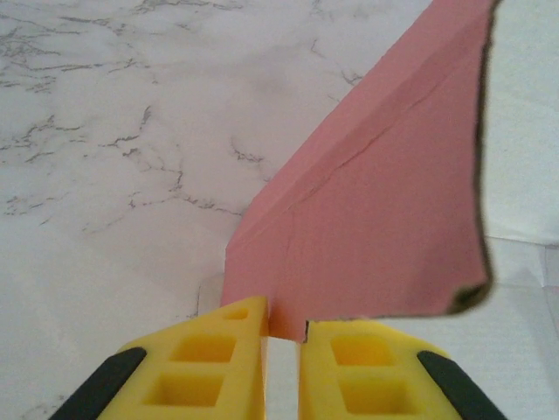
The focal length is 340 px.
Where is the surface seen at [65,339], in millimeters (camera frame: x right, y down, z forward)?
(-72, 45, 115)

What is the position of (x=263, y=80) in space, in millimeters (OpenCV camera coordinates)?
(-9, -73, 195)

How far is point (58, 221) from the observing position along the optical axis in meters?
0.128

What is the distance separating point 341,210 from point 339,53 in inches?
7.60

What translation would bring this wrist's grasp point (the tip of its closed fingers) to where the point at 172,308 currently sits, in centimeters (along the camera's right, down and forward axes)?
(-4.2, 0.9, 3.6)

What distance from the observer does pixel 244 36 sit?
20.4cm

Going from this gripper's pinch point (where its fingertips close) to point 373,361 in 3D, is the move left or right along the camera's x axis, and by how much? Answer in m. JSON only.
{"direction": "right", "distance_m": 0.019}

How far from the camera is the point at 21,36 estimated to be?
15.1 centimetres

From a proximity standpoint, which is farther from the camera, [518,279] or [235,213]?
[518,279]

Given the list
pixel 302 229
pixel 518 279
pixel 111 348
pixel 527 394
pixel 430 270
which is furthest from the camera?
pixel 518 279

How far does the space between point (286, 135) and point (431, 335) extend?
12.8 centimetres

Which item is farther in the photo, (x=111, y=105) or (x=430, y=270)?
(x=111, y=105)

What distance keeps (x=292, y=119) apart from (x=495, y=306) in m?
0.159

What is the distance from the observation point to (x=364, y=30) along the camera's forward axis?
10.00 inches

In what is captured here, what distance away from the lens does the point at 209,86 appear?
0.588 ft

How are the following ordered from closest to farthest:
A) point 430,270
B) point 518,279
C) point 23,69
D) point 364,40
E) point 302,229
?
point 430,270 < point 302,229 < point 23,69 < point 518,279 < point 364,40

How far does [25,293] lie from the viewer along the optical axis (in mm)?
116

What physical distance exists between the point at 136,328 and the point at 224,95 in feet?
0.394

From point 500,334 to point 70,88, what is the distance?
0.251 m

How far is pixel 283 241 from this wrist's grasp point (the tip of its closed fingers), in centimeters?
2.0

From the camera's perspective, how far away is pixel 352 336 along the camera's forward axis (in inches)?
2.76

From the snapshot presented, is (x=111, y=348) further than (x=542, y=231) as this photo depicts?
No

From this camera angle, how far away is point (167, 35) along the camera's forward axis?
0.182 m

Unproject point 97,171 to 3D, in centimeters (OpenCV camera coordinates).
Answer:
(-7.5, -1.5, 14.1)

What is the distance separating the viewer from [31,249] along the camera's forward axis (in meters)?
0.121

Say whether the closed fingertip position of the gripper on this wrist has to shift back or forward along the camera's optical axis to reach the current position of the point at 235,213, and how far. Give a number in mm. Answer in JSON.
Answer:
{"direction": "forward", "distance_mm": 61}

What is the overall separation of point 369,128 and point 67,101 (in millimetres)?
139
